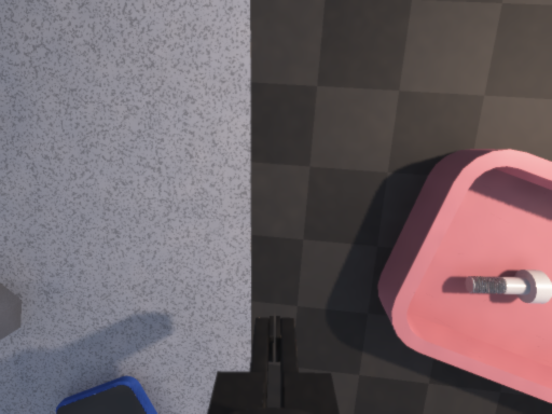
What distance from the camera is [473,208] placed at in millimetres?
184

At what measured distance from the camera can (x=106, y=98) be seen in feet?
0.632

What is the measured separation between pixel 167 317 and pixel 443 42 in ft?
0.795

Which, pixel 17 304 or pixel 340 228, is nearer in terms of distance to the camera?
pixel 340 228

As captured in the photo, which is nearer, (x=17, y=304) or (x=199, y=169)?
(x=199, y=169)

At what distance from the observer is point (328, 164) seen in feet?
0.620

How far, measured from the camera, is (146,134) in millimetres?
195

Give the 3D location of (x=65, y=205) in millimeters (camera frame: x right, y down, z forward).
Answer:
(-141, -1, 209)

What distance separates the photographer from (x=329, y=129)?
7.28 inches

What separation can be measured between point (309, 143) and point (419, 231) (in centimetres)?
7.9

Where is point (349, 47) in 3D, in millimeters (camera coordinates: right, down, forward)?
(42, -90, 175)

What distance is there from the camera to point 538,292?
6.73 inches

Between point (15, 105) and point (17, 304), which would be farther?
point (17, 304)

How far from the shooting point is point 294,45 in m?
0.178

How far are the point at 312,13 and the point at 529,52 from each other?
0.393 feet

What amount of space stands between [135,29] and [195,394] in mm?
248

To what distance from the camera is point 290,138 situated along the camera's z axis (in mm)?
188
